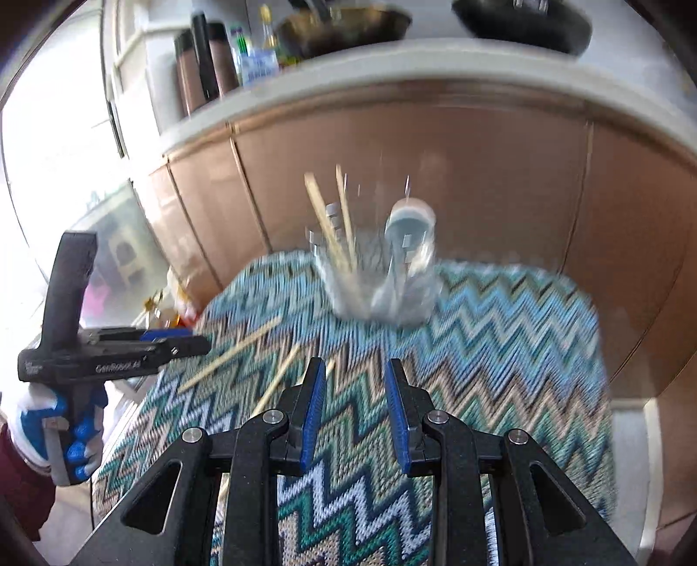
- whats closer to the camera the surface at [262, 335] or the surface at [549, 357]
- The surface at [549, 357]
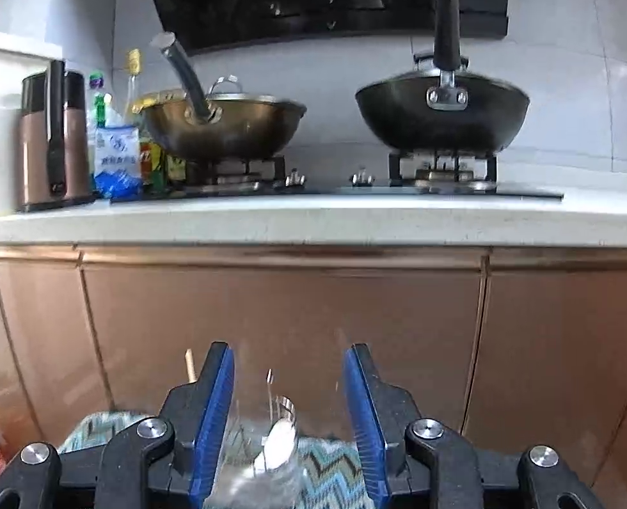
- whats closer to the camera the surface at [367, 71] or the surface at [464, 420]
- The surface at [464, 420]
